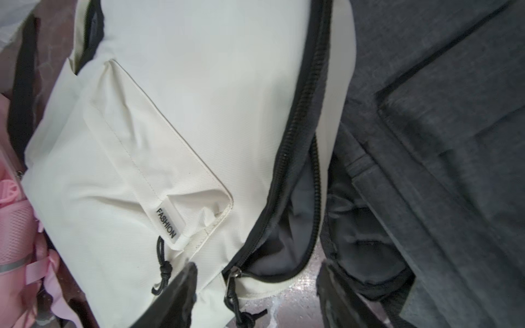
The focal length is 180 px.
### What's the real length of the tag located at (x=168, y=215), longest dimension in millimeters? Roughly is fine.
31

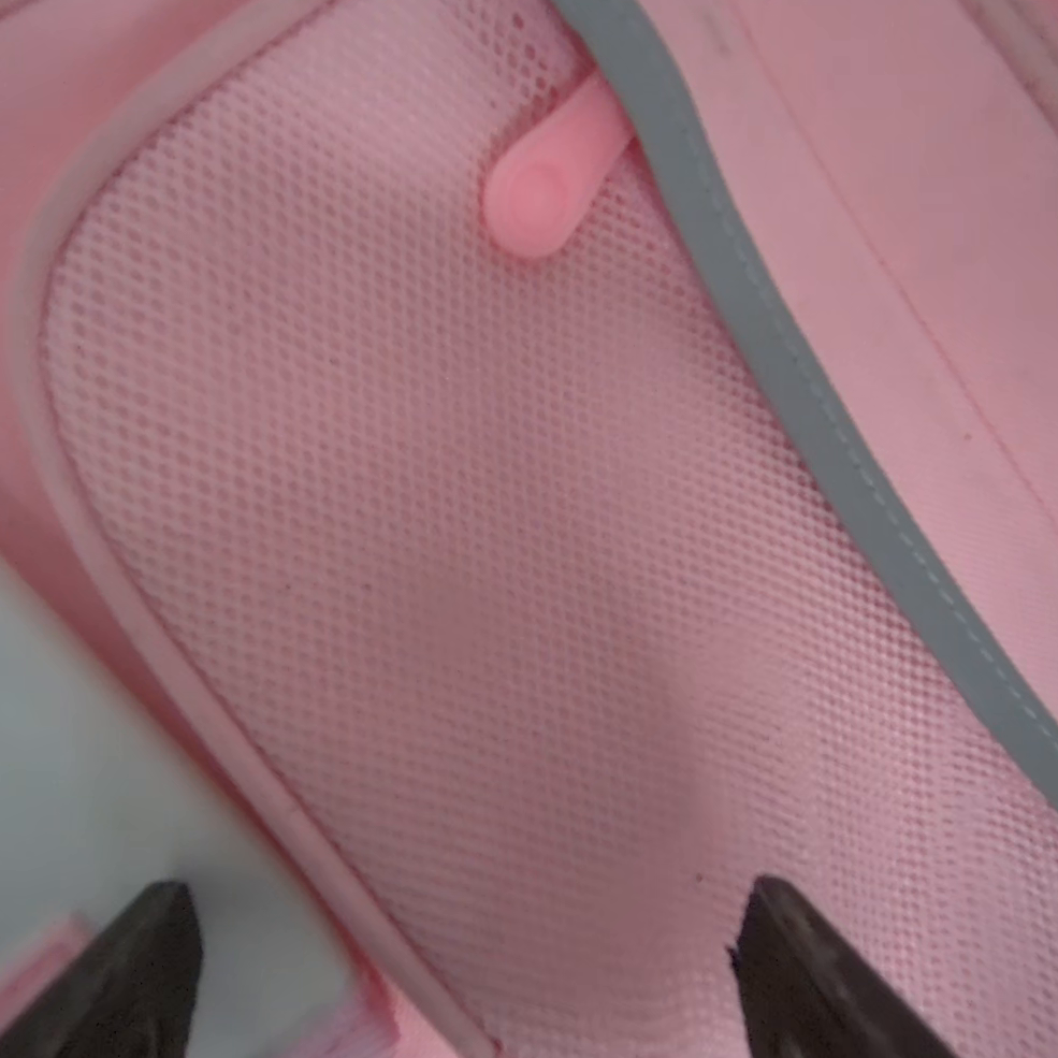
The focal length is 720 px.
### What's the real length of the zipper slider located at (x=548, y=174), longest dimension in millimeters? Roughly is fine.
27

